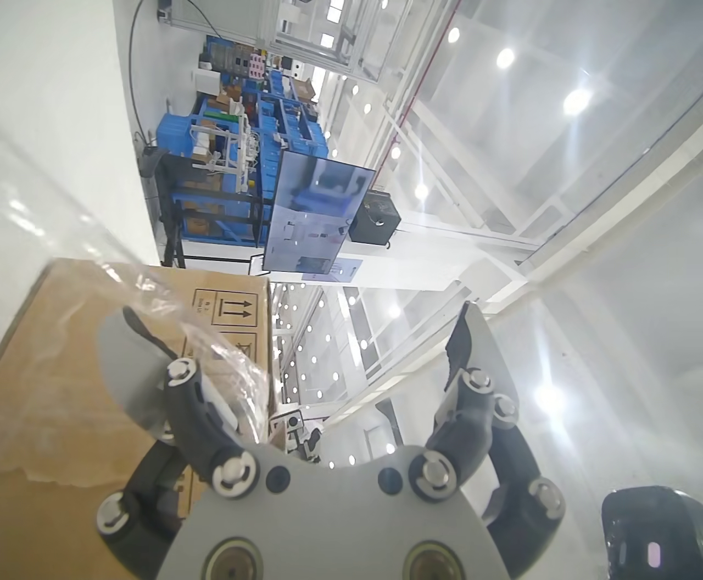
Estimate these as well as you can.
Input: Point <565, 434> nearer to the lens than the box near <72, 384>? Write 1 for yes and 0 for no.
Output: 0
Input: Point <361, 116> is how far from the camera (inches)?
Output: approximately 231.0 inches
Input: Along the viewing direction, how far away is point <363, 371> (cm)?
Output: approximately 598.9 centimetres
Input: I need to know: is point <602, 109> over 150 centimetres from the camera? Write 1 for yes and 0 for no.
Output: 1
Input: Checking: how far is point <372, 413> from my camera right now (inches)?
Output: approximately 228.2 inches
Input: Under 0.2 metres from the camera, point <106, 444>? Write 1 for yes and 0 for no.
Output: 1
